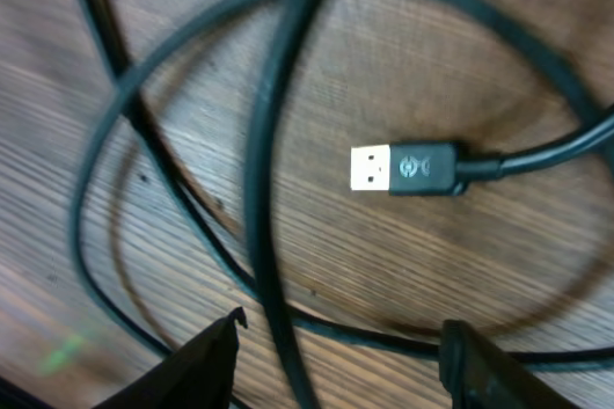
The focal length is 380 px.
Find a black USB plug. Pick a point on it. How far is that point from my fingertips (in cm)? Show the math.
Where the fingertips would meet: at (342, 337), depth: about 9.5 cm
Black USB plug: at (408, 169), depth: about 10.1 cm
Ahead = object depth - fingertip depth = 10.1 - 9.5 = 0.6 cm
Right of the fingertips: about 1.8 cm
Down from the fingertips: about -4.3 cm
Distance = sqrt(ahead^2 + right^2 + down^2) = sqrt(0.6^2 + 1.8^2 + (-4.3)^2) = 4.7 cm
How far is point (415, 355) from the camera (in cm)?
13.6
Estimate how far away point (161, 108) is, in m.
0.129
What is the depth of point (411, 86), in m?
0.099
